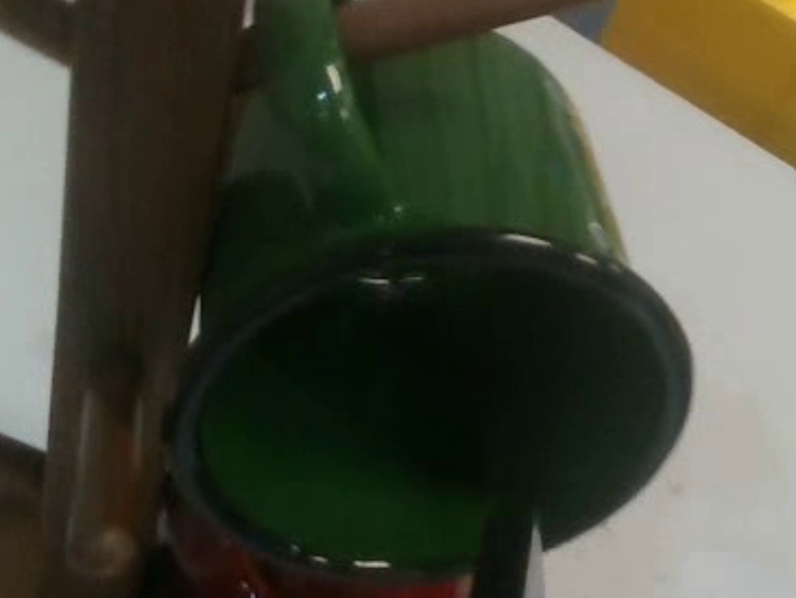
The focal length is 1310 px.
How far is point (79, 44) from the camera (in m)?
0.190
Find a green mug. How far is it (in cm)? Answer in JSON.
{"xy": [437, 341], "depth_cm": 27.8}
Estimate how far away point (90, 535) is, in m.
0.189
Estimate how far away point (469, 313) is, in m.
0.275
